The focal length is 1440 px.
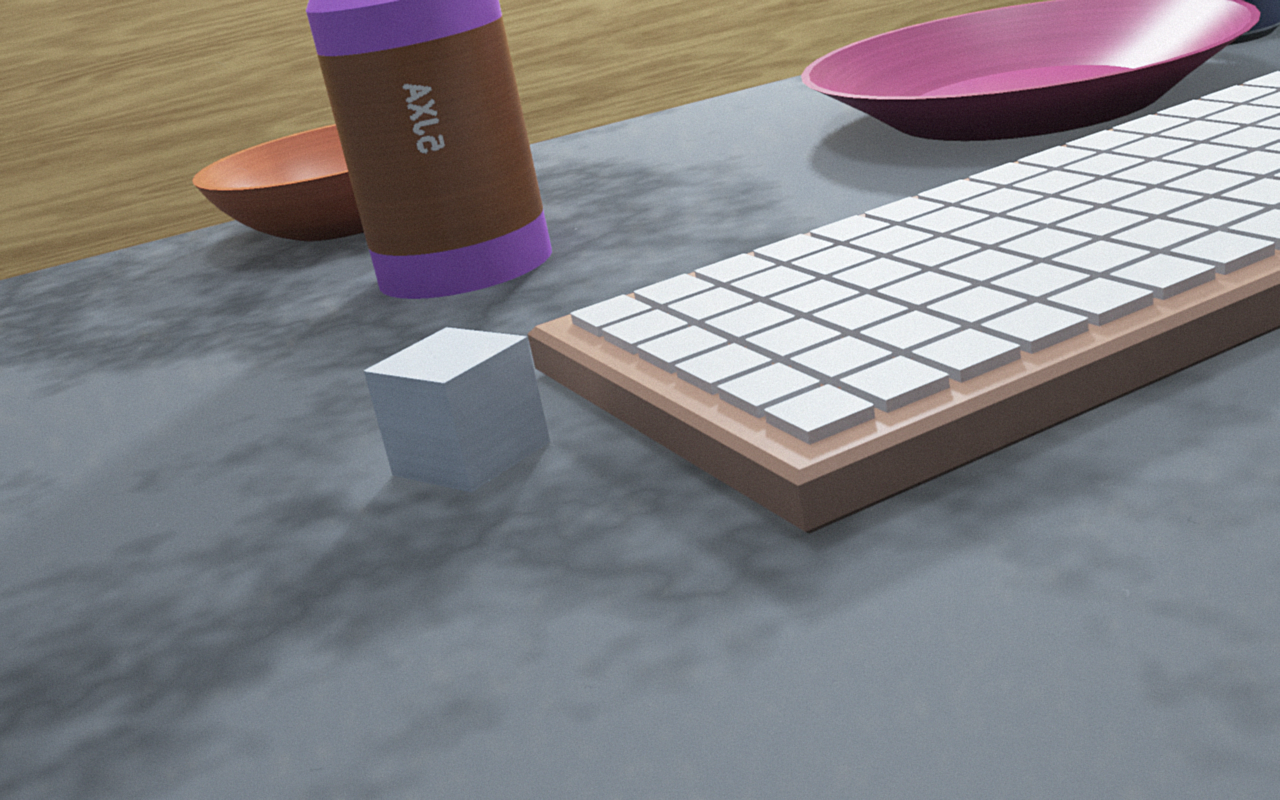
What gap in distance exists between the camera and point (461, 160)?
45.4 centimetres

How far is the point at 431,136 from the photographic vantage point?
0.45 m

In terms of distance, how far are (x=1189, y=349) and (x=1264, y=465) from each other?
0.155ft

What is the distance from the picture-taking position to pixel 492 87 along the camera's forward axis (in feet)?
1.50

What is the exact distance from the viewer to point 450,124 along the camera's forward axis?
1.475 feet

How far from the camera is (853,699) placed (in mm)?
227

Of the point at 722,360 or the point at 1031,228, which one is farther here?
the point at 1031,228

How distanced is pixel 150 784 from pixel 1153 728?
161 millimetres

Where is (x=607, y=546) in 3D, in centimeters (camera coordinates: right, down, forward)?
(-0.7, 3.0, 28.9)

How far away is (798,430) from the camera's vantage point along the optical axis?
11.21 inches

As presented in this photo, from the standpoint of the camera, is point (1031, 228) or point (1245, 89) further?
point (1245, 89)

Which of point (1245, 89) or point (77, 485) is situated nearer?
point (77, 485)

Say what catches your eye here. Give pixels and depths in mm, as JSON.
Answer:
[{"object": "plate", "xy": [1028, 61], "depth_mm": 609}]

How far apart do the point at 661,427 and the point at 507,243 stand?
16.6 centimetres

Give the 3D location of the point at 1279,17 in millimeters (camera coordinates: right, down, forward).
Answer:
(266, -159, 596)

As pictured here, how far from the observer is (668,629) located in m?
0.26

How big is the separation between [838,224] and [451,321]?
12.3cm

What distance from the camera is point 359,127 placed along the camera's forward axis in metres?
0.45
